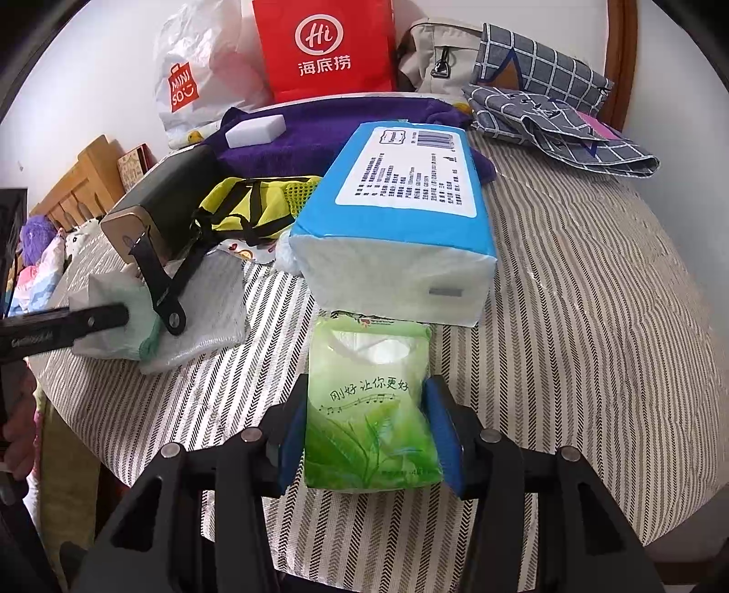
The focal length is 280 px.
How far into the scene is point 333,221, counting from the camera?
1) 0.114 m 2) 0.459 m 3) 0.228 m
1)

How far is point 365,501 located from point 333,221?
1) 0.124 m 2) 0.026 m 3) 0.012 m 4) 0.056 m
1)

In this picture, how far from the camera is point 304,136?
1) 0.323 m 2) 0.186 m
1)

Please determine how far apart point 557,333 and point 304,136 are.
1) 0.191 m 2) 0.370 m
2)

